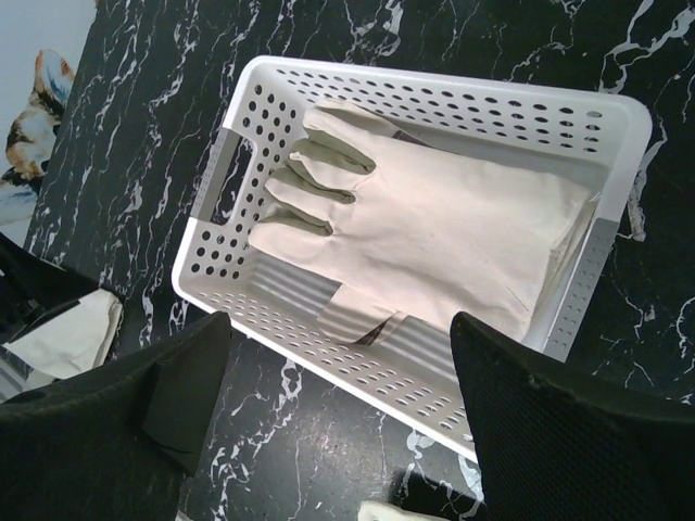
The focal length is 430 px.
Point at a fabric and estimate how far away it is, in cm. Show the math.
Position in the image: (428, 233)
Edges: (272, 197), (549, 294)
Span in pixels = √((549 − 272)² + (294 − 197)²) = 293 px
Physical span ≈ 23.7 cm
Depth = focal length × physical span ÷ span in pixels = 430 × 23.7 ÷ 293 = 34.8 cm
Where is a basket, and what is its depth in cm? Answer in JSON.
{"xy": [588, 138], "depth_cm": 26.4}
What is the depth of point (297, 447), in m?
0.377
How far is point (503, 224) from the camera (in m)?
0.294
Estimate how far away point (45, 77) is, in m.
0.670
